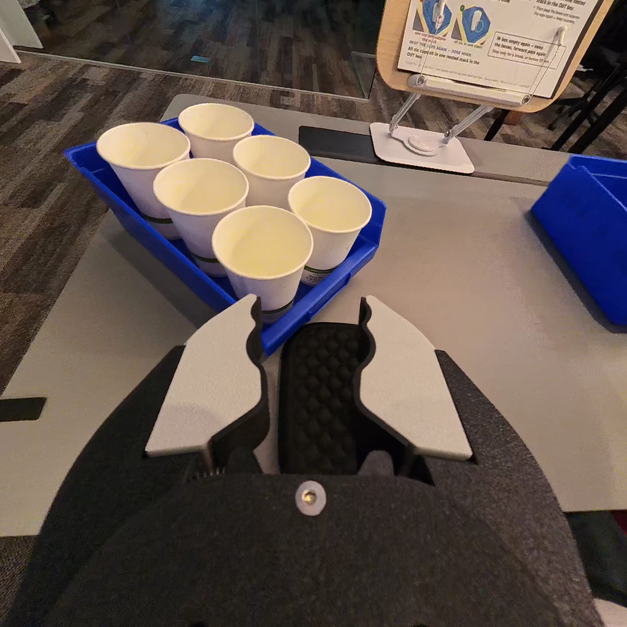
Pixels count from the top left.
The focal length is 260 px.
The spot at pixel (265, 376) appears at a camera distance of 0.082 m.
In camera coordinates, the spot at pixel (606, 612) has a depth of 0.265 m.
The range from the camera to the spot at pixel (10, 593) is 0.654 m.
In camera coordinates, the spot at pixel (306, 282) has a depth of 0.348 m.
The camera sees the spot at pixel (552, 157) at a depth of 0.674 m.
The spot at pixel (26, 219) sits 1.255 m from the camera.
Relative to the camera, the spot at pixel (105, 146) sits at a depth of 0.278 m.
